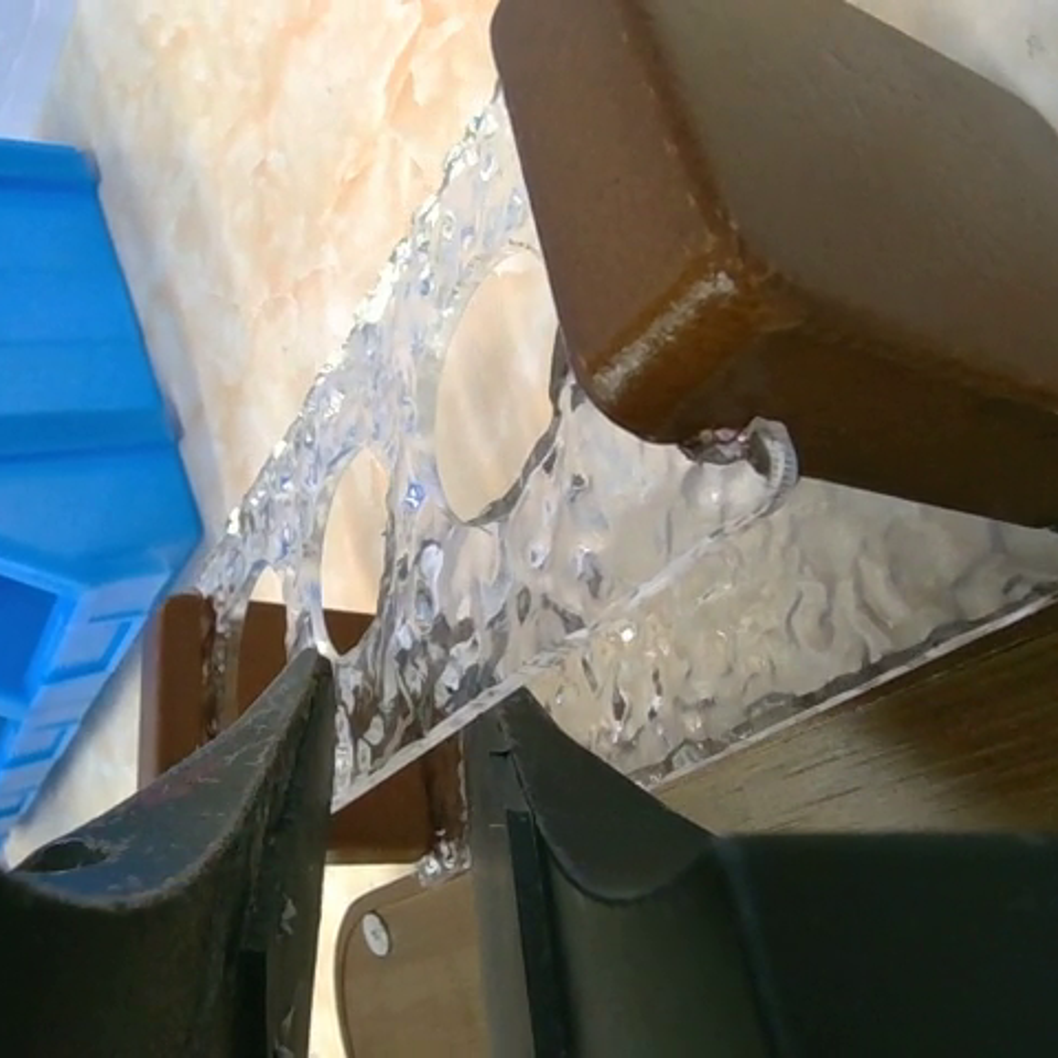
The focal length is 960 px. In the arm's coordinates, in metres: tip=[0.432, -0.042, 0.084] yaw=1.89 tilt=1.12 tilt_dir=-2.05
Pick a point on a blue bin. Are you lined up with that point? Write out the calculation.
Blue bin: at (12, 505)
Going straight down, the gripper lands at: (405, 666)
Gap right in the image ≈ -0.244 m
Gap up in the image ≈ -0.003 m
Image right, in the arm's axes = (cos(yaw), sin(yaw)) = (cos(1.89), sin(1.89)) = (-0.314, 0.949)
Image up, in the arm's axes = (-sin(yaw), cos(yaw)) = (-0.949, -0.314)
Move = gap right * image right + gap up * image up = -0.244 * (-0.314, 0.949) + (-0.003) * (-0.949, -0.314) = (0.079, -0.231) m
Goal = tip + move = (0.432, -0.042) + (0.079, -0.231) = (0.511, -0.273) m
Distance to move = sqrt(0.079^2 + (-0.231)^2) = 0.244 m
Lined up (within 0.02 m)? 0.244 >= 0.02, so no
